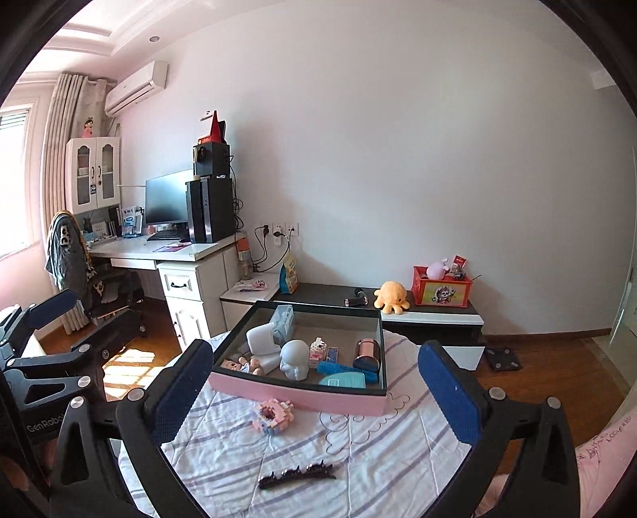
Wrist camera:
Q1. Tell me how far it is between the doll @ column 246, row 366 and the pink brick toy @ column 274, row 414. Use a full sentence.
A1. The actual distance between the doll @ column 246, row 366 and the pink brick toy @ column 274, row 414 is close to 9.8 centimetres.

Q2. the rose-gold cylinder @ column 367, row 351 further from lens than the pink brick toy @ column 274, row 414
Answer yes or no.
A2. yes

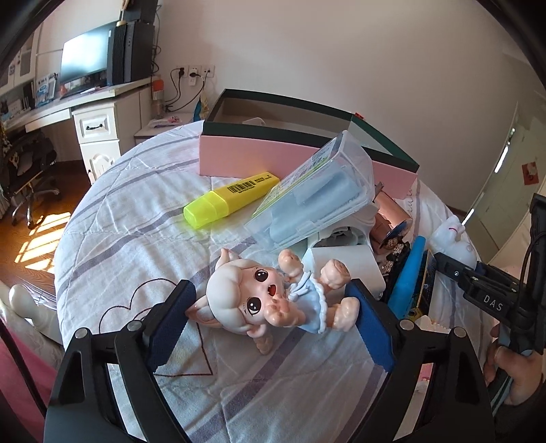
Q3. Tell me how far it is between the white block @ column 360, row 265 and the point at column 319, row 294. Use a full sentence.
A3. The actual distance between the white block @ column 360, row 265 and the point at column 319, row 294 is close to 5.7 centimetres.

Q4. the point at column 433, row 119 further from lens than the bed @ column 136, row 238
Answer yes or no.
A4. yes

